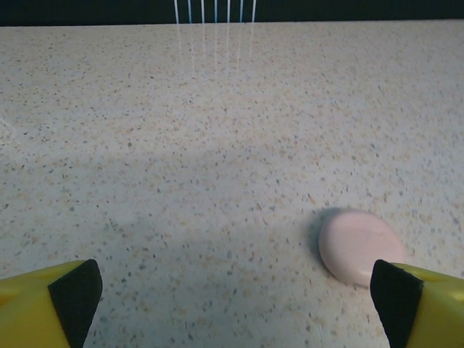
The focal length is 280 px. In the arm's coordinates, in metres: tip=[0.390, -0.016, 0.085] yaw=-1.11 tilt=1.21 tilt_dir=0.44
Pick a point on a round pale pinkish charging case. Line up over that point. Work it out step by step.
Round pale pinkish charging case: at (355, 238)
Where the gripper would land: (228, 333)
Offset right in the image: about 0.073 m
Offset up in the image: about 0.048 m
Image right, in the arm's axes = (cos(yaw), sin(yaw)) = (cos(-1.11), sin(-1.11)) = (0.445, -0.896)
Image up, in the arm's axes = (-sin(yaw), cos(yaw)) = (0.896, 0.445)
Move = offset right * image right + offset up * image up = 0.073 * (0.445, -0.896) + 0.048 * (0.896, 0.445) = (0.075, -0.044) m
New position = tip + move = (0.390, -0.016) + (0.075, -0.044) = (0.465, -0.060) m
Length of the move = sqrt(0.075^2 + (-0.044)^2) = 0.087 m
Lined up to begin with (within 0.02 m)? 0.087 >= 0.02, so no
